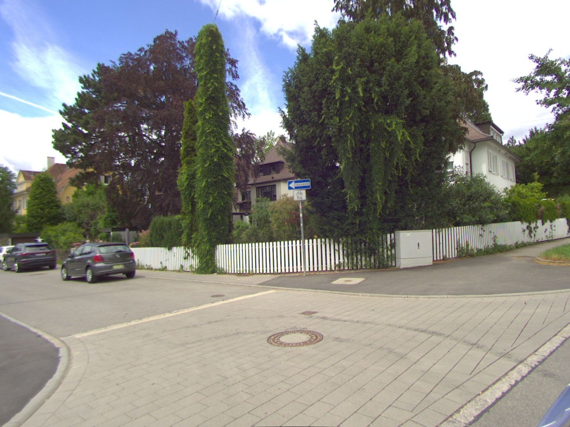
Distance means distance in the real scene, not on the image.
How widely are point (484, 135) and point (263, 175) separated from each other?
75.4ft

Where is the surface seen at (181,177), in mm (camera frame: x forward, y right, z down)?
(14291, -4122, -1400)

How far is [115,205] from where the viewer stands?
3838 centimetres

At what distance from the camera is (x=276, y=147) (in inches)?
454

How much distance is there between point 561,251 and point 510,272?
292 cm

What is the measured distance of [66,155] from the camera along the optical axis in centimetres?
3785

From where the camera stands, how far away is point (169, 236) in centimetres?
1567

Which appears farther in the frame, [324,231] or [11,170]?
[11,170]

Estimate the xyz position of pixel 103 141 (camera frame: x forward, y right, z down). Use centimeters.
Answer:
(2855, -1442, -551)

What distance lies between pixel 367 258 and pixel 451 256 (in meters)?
3.05

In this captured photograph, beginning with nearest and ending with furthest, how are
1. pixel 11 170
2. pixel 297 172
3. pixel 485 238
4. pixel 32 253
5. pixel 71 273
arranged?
1. pixel 297 172
2. pixel 485 238
3. pixel 71 273
4. pixel 32 253
5. pixel 11 170

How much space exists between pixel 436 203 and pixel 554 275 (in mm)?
3959

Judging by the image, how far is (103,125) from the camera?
2932 centimetres

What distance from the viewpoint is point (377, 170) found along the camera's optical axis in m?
10.1

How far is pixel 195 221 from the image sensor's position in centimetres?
1424

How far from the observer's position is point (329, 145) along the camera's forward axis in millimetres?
10470

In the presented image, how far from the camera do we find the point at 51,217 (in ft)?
152

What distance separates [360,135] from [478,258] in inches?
221

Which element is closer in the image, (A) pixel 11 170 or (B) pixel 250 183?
(B) pixel 250 183

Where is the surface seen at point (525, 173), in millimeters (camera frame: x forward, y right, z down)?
(36295, 25256, -4079)

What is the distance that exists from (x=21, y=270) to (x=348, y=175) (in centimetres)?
2049

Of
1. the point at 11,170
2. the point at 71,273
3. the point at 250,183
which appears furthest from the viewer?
the point at 11,170

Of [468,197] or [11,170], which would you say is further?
[11,170]
